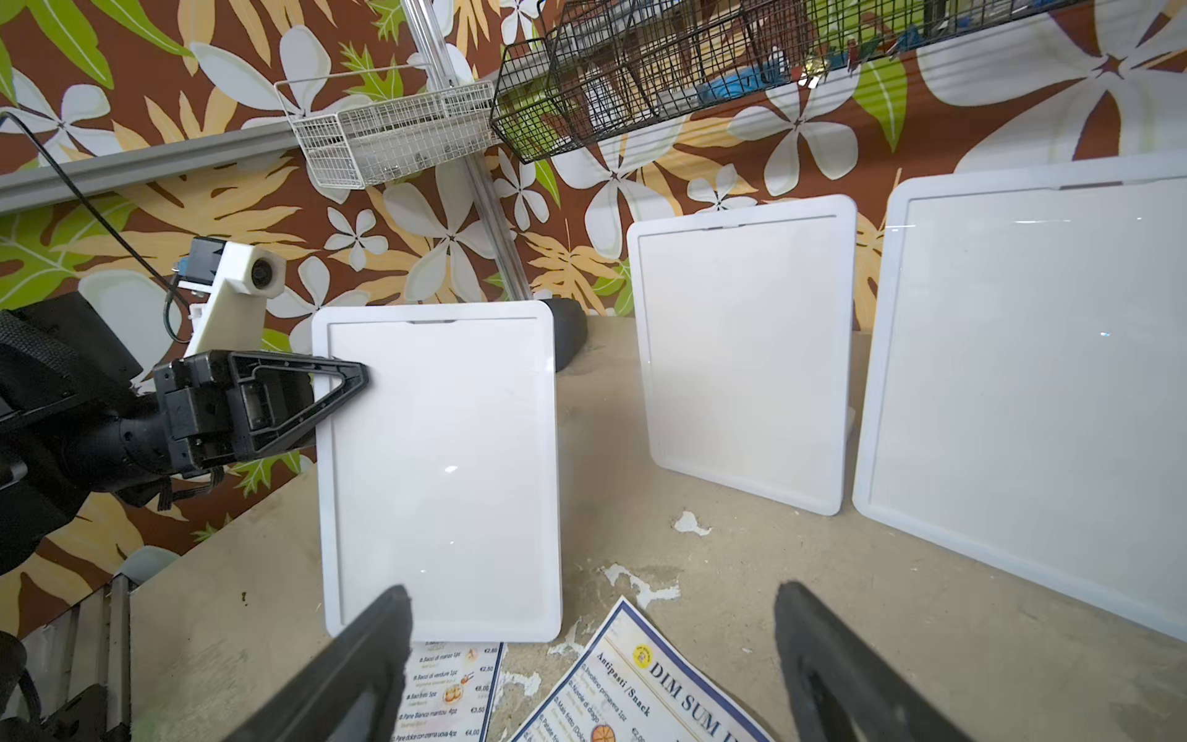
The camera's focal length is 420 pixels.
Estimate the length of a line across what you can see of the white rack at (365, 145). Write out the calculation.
Physical span ≈ 26.6 cm
Opposite edges: (304, 154), (487, 124)
Apparent span = √((487 − 304)² + (154 − 124)²) = 185 px
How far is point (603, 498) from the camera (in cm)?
40.8
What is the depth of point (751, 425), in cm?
33.9
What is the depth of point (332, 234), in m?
0.67
